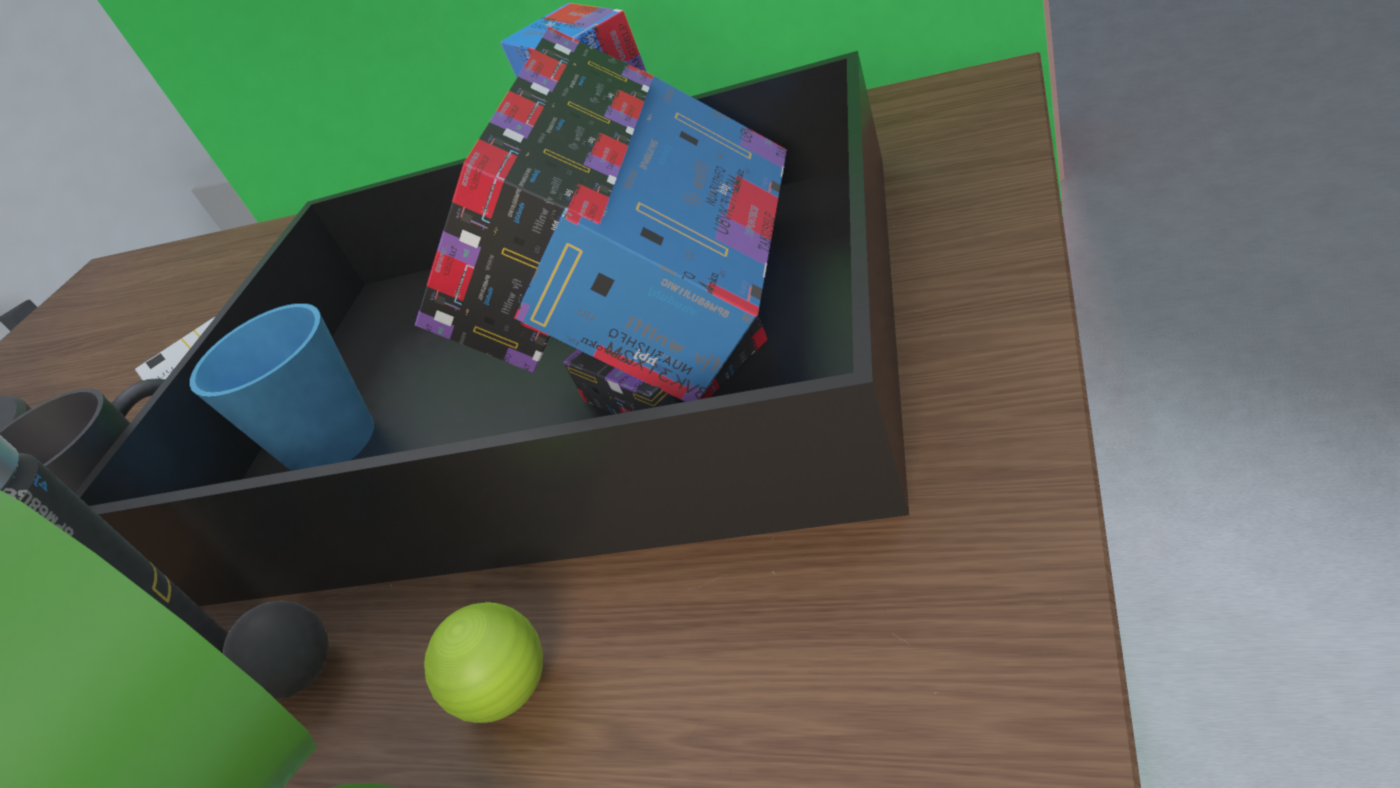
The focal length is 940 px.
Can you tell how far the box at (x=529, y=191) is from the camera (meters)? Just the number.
0.403

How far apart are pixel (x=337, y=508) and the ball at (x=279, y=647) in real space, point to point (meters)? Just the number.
0.063

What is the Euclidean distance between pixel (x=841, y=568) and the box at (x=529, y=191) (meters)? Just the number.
0.206

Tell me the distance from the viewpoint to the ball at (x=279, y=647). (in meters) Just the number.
0.398

